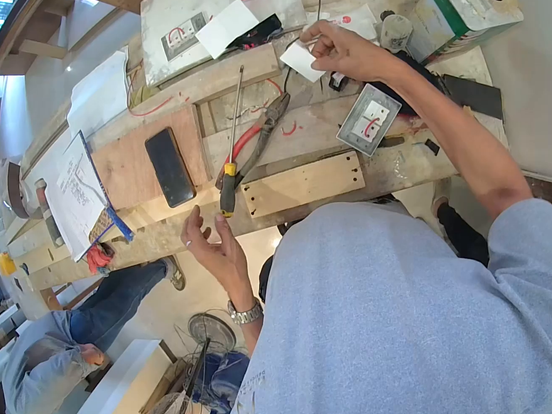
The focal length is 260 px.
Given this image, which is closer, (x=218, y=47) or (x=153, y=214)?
(x=218, y=47)

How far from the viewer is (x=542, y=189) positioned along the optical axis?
340 millimetres

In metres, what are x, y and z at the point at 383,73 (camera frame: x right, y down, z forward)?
(0.144, -0.191, 0.306)

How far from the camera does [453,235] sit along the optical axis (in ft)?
4.053

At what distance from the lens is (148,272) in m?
1.545

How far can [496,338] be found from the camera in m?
0.127

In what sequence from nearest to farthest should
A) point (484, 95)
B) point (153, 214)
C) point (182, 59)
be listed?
point (484, 95) → point (182, 59) → point (153, 214)

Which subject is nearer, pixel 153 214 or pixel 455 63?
pixel 455 63

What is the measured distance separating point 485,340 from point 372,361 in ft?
0.318

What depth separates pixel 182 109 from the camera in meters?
0.495

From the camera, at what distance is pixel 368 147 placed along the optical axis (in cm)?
46.1

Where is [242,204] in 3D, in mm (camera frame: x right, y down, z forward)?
(-75, -5, 584)

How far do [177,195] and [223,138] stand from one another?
15.8 centimetres

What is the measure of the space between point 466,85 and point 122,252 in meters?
1.071

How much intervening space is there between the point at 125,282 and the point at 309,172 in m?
1.483

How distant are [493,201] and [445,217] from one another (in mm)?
1253

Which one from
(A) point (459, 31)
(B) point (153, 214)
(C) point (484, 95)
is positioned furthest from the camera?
(B) point (153, 214)

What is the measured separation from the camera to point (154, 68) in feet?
1.749

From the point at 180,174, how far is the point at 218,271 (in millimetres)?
233

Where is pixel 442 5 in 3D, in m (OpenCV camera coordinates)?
(0.234, -0.315, 0.241)

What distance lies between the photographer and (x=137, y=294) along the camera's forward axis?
4.561 ft

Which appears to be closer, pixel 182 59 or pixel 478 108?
pixel 478 108

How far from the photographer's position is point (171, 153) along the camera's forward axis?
527mm
